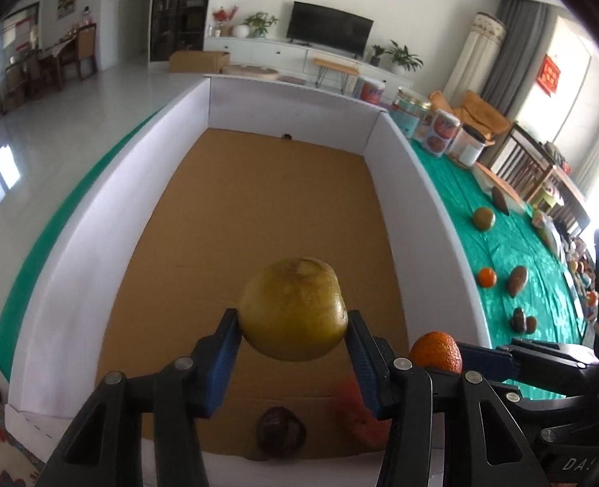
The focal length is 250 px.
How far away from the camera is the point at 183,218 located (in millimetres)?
254

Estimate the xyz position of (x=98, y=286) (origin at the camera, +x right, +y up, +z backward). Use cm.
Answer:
(-16.4, -3.4, -15.3)

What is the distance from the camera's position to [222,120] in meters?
0.370

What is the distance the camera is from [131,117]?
146.0 cm

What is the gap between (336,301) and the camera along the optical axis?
9.9cm

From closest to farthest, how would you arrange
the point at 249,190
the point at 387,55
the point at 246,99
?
the point at 249,190
the point at 246,99
the point at 387,55

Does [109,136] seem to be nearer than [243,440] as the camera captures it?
No

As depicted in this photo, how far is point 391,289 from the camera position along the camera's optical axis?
25.6 cm

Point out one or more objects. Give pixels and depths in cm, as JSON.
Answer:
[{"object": "dark brown fruit", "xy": [281, 432], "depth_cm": 13.4}, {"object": "white-walled box", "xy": [412, 193], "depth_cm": 25.7}, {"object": "orange-red fruit", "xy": [362, 418], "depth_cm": 13.2}, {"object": "yellow-green round fruit", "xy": [293, 309], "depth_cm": 9.1}, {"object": "orange", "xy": [436, 351], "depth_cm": 9.5}, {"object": "green-brown fruit", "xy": [484, 218], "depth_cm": 37.9}]

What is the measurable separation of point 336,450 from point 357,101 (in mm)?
450

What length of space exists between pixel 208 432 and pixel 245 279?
142mm

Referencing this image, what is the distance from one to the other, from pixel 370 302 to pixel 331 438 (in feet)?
0.451

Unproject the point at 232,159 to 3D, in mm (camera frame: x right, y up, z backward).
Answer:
(-95, 120, -334)

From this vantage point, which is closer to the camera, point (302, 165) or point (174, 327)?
point (174, 327)

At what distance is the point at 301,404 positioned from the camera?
0.169 metres

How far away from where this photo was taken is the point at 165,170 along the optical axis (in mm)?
261

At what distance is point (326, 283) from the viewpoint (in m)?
0.100

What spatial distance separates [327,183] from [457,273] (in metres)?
0.224
